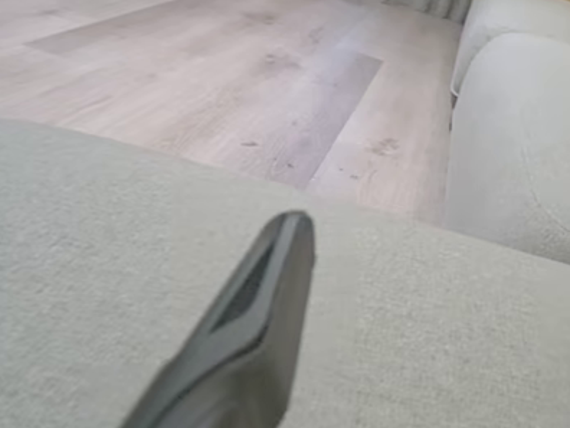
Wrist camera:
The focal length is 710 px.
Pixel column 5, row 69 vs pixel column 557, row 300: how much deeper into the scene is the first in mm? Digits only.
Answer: 1146
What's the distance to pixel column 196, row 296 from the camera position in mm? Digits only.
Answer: 335
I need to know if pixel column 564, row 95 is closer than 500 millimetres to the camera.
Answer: no
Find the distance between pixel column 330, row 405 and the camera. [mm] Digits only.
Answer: 281
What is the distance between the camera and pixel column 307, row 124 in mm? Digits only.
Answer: 1659
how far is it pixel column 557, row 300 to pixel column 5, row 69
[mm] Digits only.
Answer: 1387
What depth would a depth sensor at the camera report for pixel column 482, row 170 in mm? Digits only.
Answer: 853
